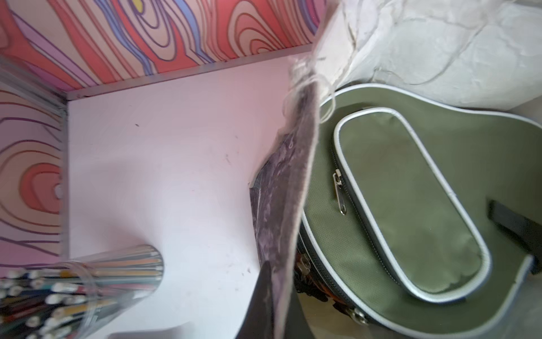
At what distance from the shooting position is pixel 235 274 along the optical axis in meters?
0.341

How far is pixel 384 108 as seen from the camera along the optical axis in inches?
7.72

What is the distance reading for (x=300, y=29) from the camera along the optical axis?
1.484 feet

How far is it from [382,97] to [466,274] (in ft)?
0.536

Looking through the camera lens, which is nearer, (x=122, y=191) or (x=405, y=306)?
(x=405, y=306)

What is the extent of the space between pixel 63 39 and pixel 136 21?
0.129m

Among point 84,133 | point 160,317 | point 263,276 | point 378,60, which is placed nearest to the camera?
point 263,276

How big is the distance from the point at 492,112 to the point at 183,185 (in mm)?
466

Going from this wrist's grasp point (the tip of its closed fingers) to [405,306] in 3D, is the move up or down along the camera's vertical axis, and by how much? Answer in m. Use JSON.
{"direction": "down", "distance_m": 0.050}

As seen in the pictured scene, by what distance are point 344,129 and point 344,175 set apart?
4.4 cm

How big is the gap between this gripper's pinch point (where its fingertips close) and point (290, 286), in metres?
0.028

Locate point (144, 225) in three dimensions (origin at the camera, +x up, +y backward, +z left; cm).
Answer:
(-10.3, -35.3, 23.8)

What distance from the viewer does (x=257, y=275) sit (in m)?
0.342

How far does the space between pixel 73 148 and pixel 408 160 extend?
0.572 metres

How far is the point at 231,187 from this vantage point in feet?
1.236

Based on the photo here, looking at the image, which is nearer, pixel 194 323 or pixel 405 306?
pixel 405 306

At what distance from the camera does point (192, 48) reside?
41.7 cm

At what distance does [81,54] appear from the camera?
1.193 feet

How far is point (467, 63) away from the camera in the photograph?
186 millimetres

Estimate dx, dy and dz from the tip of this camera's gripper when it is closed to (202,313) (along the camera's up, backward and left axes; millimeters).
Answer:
(-184, -229, 118)

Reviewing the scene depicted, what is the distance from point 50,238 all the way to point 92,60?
1.092 ft

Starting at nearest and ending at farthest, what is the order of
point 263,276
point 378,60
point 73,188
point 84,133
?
point 263,276, point 378,60, point 73,188, point 84,133

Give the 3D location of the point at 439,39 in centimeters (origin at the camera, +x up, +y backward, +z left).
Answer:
(10.7, -17.0, -15.1)

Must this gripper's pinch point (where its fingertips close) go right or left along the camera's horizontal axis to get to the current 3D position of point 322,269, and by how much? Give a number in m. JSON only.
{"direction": "right", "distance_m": 0.040}

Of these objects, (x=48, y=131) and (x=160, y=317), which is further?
(x=48, y=131)

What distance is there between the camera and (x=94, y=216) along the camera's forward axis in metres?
0.353

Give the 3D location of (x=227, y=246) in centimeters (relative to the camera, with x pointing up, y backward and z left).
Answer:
(-13.9, -35.1, 8.3)
